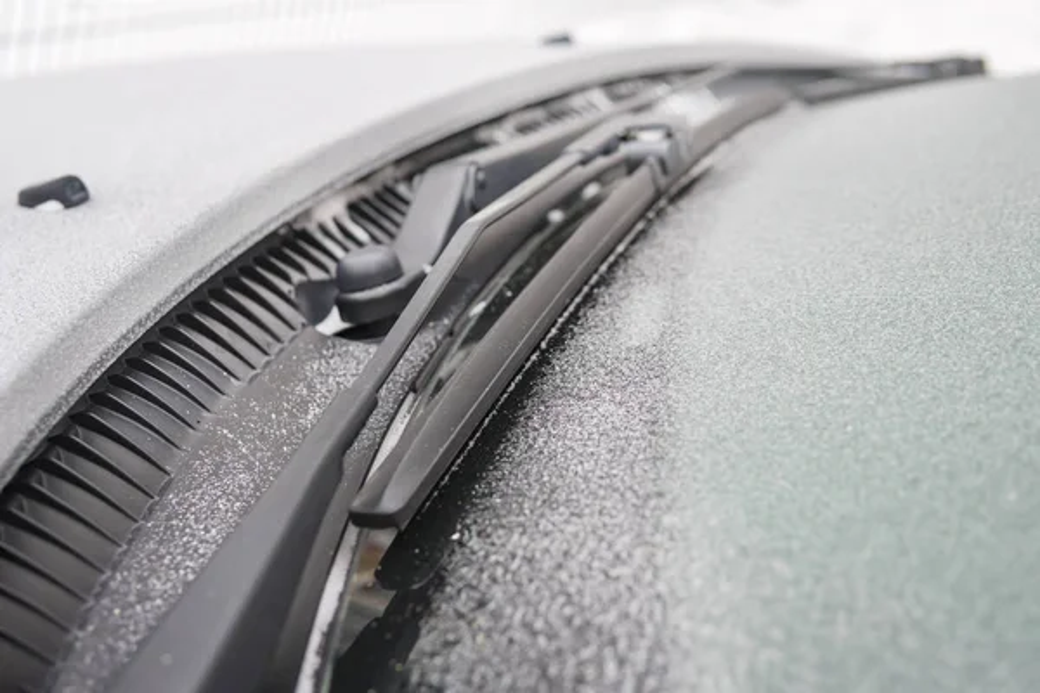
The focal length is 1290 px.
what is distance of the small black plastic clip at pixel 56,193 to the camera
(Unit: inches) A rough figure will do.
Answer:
Maybe 26 inches.
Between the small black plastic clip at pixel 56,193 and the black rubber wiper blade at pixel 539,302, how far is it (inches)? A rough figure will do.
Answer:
10 inches or so.
